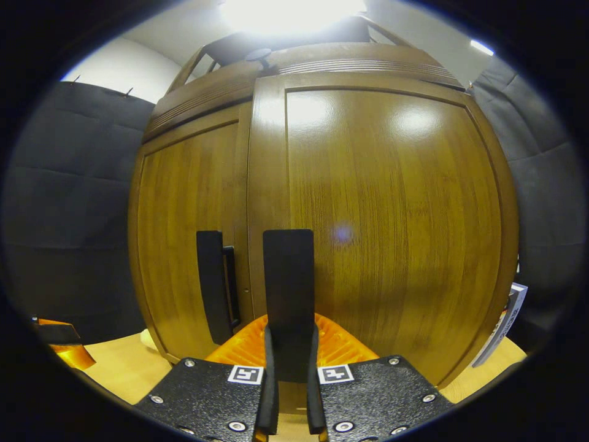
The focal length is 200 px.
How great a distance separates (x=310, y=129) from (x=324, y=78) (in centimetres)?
9.2

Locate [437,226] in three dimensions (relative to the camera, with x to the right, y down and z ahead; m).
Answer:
(0.125, 0.005, 0.138)

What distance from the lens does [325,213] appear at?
167 mm

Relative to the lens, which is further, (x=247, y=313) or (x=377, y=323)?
(x=247, y=313)

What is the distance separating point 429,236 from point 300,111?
0.623 ft

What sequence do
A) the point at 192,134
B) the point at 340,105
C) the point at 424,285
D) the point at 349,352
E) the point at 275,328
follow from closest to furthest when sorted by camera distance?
the point at 349,352 < the point at 275,328 < the point at 424,285 < the point at 340,105 < the point at 192,134

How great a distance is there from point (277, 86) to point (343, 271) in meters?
0.252

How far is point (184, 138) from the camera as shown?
243 millimetres

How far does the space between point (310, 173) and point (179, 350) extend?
0.391m

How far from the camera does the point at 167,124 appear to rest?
25.9 cm

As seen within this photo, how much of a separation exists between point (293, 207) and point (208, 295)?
12.6cm

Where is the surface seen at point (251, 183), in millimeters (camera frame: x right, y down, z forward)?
(-43, -43, 191)

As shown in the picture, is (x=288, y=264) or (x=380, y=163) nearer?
(x=288, y=264)

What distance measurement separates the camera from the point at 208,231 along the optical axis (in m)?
0.166

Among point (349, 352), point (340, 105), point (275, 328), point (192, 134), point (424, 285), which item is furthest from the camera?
point (192, 134)

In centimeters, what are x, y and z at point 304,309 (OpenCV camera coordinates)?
(0.6, 5.7, 10.1)

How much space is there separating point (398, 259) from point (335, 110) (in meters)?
0.177

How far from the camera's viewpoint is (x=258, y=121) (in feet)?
0.632

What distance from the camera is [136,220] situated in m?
0.257

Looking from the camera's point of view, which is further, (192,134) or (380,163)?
(192,134)

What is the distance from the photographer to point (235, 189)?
204 millimetres

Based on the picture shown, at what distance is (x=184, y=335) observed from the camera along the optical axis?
22.5 centimetres

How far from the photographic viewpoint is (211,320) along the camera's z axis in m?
0.161
